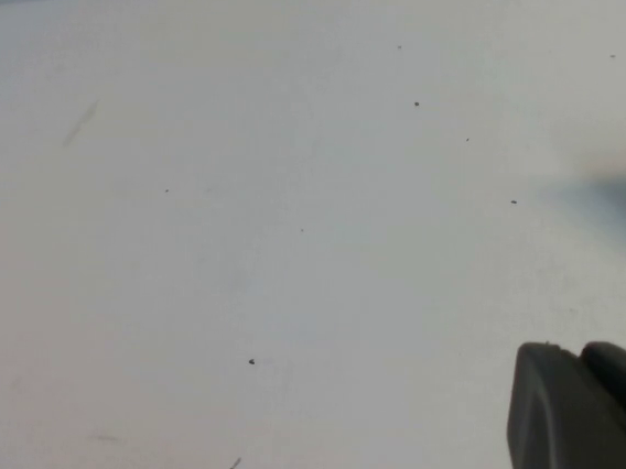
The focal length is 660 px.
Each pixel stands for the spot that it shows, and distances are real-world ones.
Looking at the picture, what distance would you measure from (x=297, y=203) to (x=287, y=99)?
104 mm

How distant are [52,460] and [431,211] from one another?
20.4cm

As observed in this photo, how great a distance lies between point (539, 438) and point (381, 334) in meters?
0.21

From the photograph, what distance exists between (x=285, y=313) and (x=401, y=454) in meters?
0.09

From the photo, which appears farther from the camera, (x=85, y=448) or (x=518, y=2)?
(x=518, y=2)

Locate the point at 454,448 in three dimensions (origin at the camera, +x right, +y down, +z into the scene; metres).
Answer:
(0.051, 0.078, 0.240)

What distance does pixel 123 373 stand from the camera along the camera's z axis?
0.954ft

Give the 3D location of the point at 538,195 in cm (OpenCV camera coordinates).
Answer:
(11.1, -1.9, 33.0)

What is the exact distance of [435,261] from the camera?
30.9cm

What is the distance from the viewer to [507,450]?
23.8 cm

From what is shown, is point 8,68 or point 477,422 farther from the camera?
point 8,68

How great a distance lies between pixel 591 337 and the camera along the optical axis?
265 mm

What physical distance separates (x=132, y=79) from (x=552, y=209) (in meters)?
0.31

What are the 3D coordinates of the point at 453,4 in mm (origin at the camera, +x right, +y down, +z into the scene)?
(101, -166, 489)

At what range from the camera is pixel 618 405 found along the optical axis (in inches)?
3.55

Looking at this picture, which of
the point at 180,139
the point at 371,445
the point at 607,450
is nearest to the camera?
the point at 607,450

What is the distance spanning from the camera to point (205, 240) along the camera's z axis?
0.35 meters

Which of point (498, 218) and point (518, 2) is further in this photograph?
point (518, 2)

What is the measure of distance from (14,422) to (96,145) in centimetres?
20.0

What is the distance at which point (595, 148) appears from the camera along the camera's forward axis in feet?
1.15

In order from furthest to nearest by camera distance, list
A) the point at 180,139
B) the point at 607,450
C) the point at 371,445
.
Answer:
the point at 180,139, the point at 371,445, the point at 607,450

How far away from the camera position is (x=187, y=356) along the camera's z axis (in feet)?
0.96

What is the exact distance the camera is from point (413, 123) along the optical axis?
390 millimetres
